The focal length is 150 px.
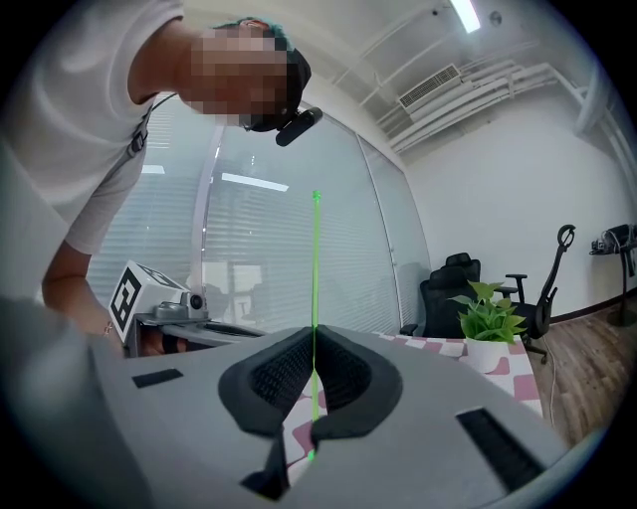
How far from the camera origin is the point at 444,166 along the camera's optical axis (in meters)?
1.686

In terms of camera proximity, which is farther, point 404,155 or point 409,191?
point 404,155

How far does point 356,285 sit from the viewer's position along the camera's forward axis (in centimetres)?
76.4

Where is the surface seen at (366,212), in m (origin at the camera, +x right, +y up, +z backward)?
(0.335, 0.271, -0.985)

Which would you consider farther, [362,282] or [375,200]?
[375,200]

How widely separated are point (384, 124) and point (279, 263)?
111.61 inches

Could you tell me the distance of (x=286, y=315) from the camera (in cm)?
52.2

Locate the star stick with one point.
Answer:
(316,277)

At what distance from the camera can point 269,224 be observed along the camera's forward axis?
568 millimetres

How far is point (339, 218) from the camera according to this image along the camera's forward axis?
810 mm

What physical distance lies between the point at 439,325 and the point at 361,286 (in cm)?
96.8

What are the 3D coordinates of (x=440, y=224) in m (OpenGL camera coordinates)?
(1.744, 0.393, -1.782)

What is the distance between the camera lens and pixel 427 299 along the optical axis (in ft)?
3.827

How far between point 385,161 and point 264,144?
5.020ft

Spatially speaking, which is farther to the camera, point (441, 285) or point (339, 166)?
point (441, 285)

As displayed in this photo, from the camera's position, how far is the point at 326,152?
35.62 inches

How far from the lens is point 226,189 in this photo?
1.623 ft

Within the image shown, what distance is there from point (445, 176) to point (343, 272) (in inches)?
92.04
